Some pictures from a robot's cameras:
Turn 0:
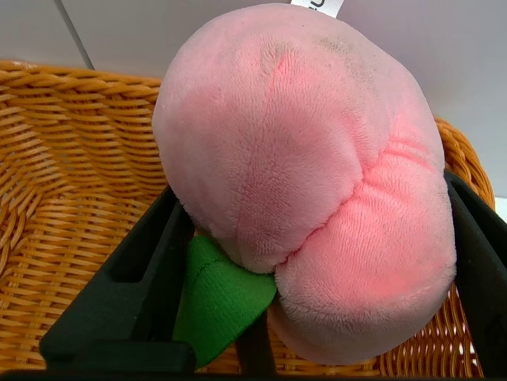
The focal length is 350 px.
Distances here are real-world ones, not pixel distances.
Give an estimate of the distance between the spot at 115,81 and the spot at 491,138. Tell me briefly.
Around 23.3 centimetres, point to point.

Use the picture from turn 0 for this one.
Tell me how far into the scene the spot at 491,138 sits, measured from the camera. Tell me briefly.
It's about 21.6 centimetres away.

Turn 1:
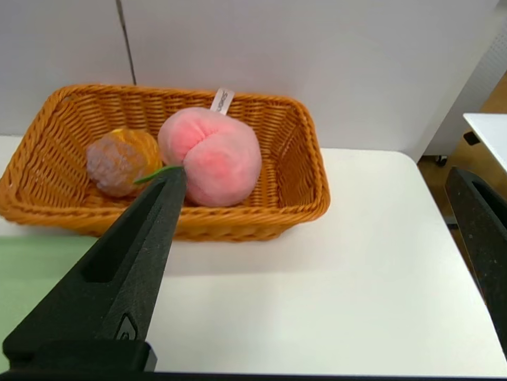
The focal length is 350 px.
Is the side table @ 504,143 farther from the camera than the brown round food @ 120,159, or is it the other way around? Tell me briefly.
The side table is further.

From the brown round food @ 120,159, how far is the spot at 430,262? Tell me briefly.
They're about 37.1 centimetres apart.

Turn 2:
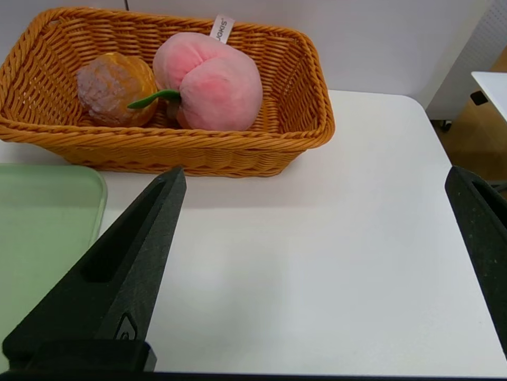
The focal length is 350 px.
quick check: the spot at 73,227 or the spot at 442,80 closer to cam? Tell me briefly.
The spot at 73,227 is closer.

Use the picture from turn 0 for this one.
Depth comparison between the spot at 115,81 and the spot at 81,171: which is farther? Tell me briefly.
Farther: the spot at 81,171

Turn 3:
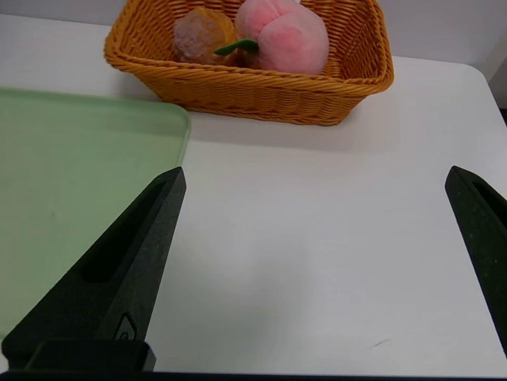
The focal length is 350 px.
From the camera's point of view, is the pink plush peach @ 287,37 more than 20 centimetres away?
Yep

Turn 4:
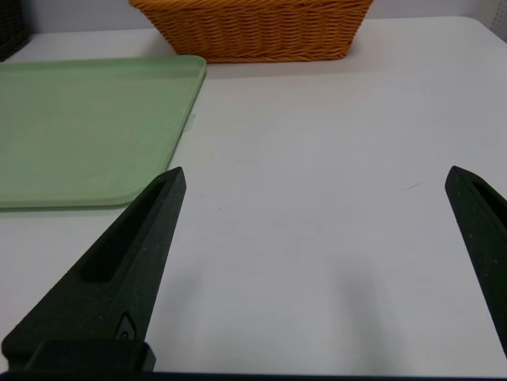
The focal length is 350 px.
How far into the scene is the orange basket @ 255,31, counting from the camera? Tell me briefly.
Its depth is about 41.7 centimetres.

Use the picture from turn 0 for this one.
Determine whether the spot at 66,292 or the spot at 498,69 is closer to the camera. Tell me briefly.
The spot at 498,69, by the look of it.

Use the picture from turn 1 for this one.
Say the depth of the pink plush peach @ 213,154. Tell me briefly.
35.0 centimetres from the camera.

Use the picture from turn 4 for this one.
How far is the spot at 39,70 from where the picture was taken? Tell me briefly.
The depth is 48.4 centimetres.

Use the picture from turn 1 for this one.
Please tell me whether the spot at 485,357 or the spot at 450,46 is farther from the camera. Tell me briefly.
The more distant is the spot at 450,46.

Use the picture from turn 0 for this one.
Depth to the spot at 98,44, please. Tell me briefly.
18.0 centimetres or so.

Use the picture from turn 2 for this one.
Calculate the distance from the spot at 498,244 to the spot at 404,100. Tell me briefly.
The distance is about 47.6 centimetres.

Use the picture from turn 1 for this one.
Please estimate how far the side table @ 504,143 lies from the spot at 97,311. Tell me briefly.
About 126.9 centimetres, straight-line.

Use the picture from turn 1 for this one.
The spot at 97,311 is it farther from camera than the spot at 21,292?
Nope

